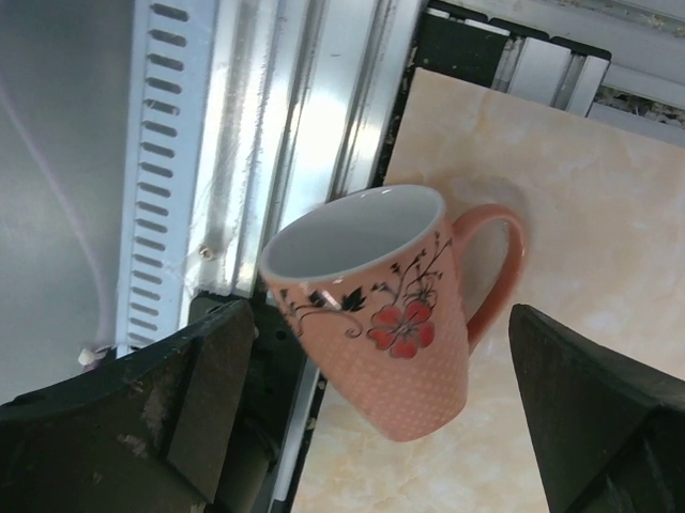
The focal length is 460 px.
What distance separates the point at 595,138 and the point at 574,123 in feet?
0.040

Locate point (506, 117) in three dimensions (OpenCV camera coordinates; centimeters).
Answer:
(7.5, -6.4, 20.6)

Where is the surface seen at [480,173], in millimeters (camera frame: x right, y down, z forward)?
(66, -40, 218)

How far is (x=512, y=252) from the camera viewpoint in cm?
22.6

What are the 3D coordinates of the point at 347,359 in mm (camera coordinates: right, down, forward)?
(2, 40, 179)

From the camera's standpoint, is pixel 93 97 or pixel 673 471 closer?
pixel 673 471

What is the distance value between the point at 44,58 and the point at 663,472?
0.962 ft

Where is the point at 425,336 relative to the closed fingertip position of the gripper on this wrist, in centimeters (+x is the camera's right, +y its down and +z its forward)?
(2.1, 1.1, 2.7)

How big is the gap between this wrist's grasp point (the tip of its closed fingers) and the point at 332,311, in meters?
0.022

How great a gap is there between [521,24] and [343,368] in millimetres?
175

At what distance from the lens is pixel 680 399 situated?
7.0 cm

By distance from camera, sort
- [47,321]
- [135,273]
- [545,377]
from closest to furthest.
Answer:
[545,377]
[135,273]
[47,321]

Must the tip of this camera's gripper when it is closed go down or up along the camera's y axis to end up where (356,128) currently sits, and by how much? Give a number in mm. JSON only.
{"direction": "up", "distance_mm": 81}

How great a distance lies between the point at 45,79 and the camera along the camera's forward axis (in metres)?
0.244

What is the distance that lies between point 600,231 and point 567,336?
0.133 metres

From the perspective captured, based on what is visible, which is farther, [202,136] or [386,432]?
[202,136]

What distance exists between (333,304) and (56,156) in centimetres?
19.1

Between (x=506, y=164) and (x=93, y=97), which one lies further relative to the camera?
(x=93, y=97)

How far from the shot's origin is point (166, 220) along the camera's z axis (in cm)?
25.8

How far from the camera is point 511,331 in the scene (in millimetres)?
144

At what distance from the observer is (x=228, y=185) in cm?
24.4

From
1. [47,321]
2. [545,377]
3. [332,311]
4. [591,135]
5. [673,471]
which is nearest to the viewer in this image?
[673,471]

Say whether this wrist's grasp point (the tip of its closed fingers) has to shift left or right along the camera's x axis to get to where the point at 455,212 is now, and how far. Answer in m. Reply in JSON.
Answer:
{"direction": "right", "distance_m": 0.045}

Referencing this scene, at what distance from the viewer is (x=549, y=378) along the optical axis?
0.108 meters

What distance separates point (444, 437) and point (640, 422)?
22.6 cm

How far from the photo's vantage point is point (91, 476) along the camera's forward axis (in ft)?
0.231

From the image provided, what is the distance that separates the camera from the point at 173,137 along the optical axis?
0.240 meters
